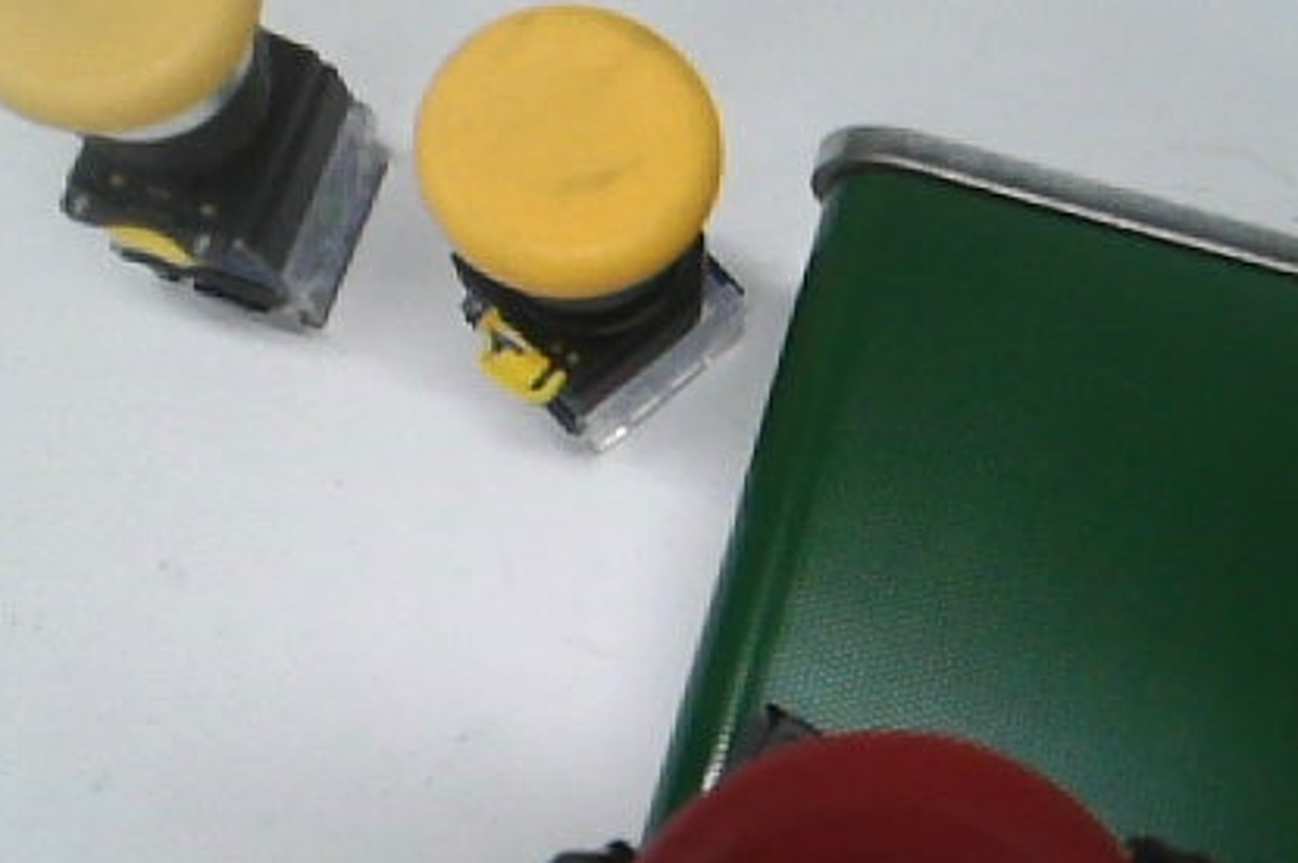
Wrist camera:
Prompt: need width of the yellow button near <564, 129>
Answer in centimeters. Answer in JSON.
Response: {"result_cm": 3.7}

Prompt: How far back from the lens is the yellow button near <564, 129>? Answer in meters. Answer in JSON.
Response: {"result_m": 0.192}

